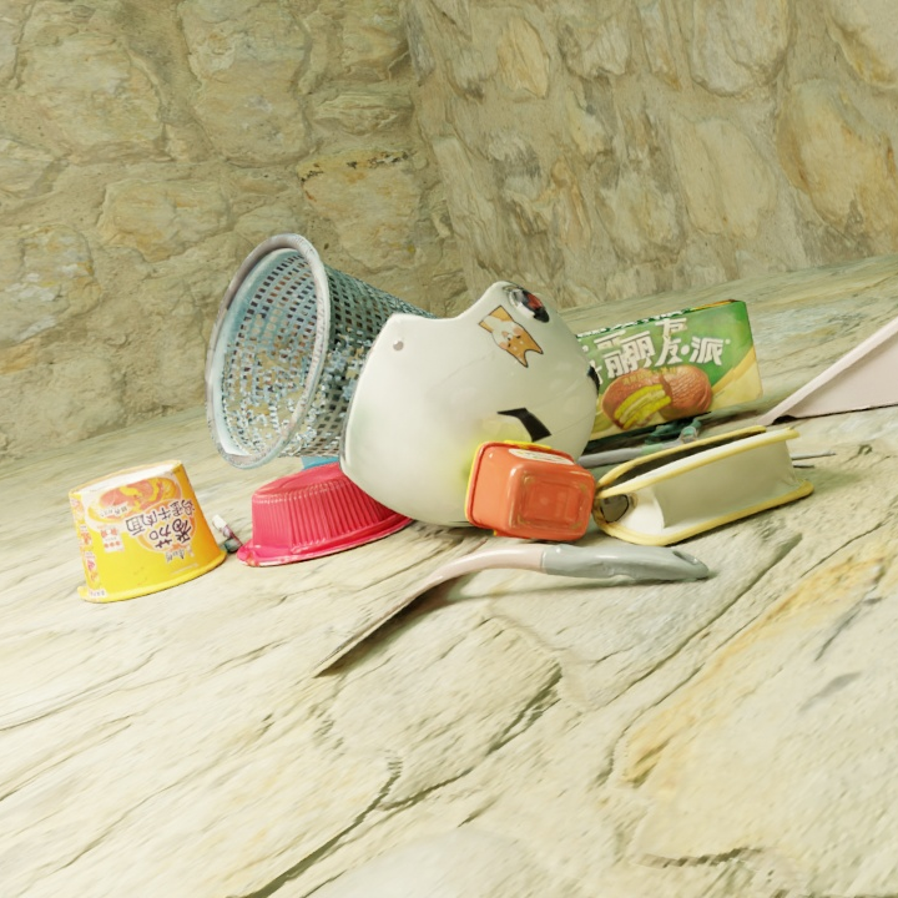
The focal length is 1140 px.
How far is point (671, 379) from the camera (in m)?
1.252
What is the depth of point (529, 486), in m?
0.902
